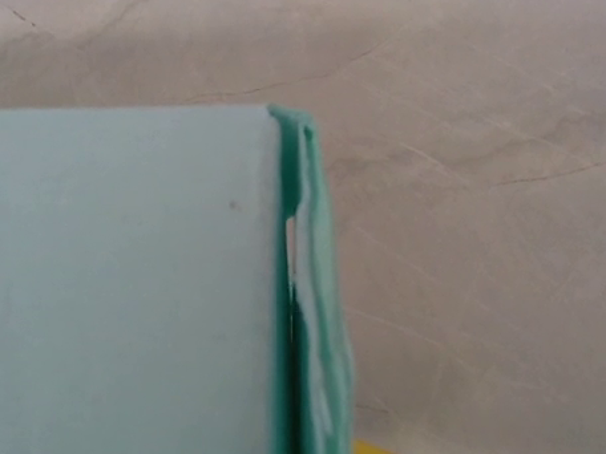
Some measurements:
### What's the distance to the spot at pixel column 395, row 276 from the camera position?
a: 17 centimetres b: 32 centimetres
a

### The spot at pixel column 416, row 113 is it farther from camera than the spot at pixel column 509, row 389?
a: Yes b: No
a

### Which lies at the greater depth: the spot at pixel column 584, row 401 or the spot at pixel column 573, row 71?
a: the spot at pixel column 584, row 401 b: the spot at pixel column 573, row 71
b

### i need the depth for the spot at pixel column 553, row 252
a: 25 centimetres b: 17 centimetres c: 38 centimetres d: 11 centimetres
b

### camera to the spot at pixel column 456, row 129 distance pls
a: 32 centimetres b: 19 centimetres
b

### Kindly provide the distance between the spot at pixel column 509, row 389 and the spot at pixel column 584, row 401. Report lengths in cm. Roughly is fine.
2 centimetres

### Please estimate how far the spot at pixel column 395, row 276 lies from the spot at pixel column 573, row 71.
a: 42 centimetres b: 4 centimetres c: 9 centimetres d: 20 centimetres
c

